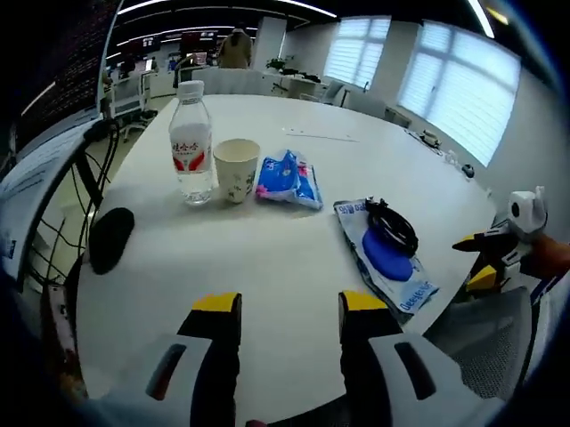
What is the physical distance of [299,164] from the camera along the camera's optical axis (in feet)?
1.25

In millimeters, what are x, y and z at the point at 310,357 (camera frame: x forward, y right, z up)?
(147, 20, -147)

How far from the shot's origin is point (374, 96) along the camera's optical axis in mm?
2524

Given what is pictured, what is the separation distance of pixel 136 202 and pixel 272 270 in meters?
0.25

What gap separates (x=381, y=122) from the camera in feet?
3.82

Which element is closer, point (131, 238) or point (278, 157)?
point (131, 238)

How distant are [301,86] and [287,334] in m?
3.66

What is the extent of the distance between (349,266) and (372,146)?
0.56 metres

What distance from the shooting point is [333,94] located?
7.437ft

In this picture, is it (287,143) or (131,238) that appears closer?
(131,238)

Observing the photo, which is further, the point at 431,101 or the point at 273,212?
the point at 431,101

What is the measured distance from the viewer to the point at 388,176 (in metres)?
0.48

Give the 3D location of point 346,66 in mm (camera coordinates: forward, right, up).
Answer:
(2834, 1135, 2945)

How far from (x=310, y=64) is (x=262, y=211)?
517.1 centimetres

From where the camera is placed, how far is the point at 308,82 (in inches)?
109.05

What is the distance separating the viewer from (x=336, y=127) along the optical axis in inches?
27.24

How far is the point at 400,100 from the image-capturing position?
2145 mm

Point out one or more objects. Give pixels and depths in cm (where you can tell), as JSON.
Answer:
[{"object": "white table", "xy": [268, 259], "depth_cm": 22.4}, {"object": "paper cup", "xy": [237, 169], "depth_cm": 22.8}, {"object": "grey mesh chair", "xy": [494, 334]}, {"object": "clear water bottle", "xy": [191, 143]}, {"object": "flat plastic packet", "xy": [386, 259], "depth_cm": 24.5}, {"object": "crinkled blue tissue pack", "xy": [282, 178], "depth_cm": 33.7}]
